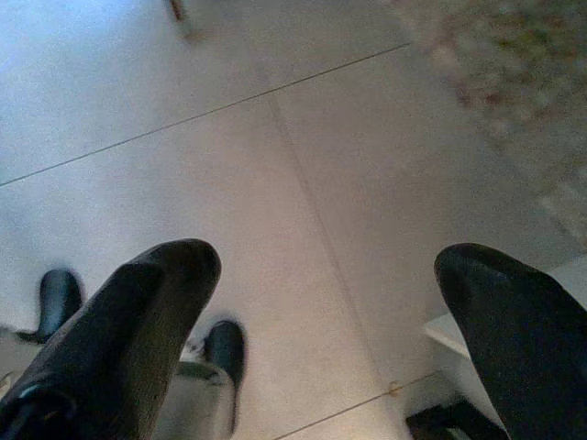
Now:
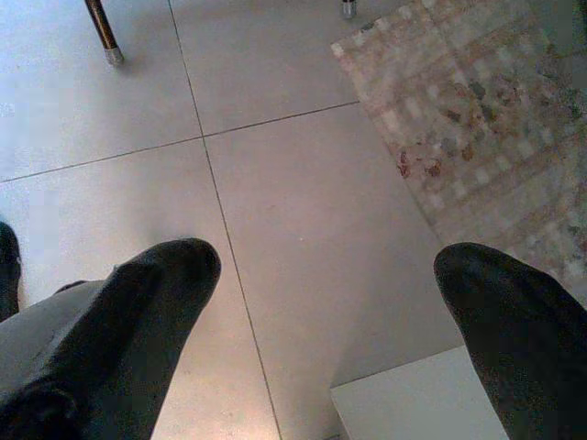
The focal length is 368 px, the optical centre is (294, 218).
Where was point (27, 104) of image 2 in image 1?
[111, 81]
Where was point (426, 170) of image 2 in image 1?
[486, 99]
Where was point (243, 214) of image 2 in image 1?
[315, 159]
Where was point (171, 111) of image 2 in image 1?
[238, 71]
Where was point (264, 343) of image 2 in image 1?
[350, 281]
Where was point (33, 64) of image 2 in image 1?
[114, 46]
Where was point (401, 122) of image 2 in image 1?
[456, 56]
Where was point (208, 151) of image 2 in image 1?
[276, 104]
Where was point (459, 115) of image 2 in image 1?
[512, 43]
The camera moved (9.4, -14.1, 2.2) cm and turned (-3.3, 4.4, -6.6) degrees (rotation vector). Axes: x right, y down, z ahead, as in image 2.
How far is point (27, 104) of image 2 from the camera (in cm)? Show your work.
In image 1: (111, 81)
Lens distortion: small
Without the rotation = (111, 81) rotated by (3.3, -4.4, 6.6) degrees = (89, 27)
Disparity in y = 27 − 104 = -77 px
Pixels from centre = 27 − 218 = -191 px
Depth = (focal length × move down − pixels from centre × move ahead) / disparity = (368 × (-14.1) − (-191) × 2.2) / (-77) = (-5188.8 − (-420.2)) / (-77) = -4768.6 / (-77) = 61.9 cm
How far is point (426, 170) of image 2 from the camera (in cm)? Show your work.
In image 1: (486, 99)
Lens distortion: small
Without the rotation = (486, 99) rotated by (3.3, -4.4, 6.6) degrees = (468, 101)
Disparity in y = 101 − 170 = -69 px
Pixels from centre = 101 − 218 = -117 px
Depth = (focal length × move down − pixels from centre × move ahead) / disparity = (368 × (-14.1) − (-117) × 2.2) / (-69) = (-5188.8 − (-257.4)) / (-69) = -4931.4 / (-69) = 71.5 cm
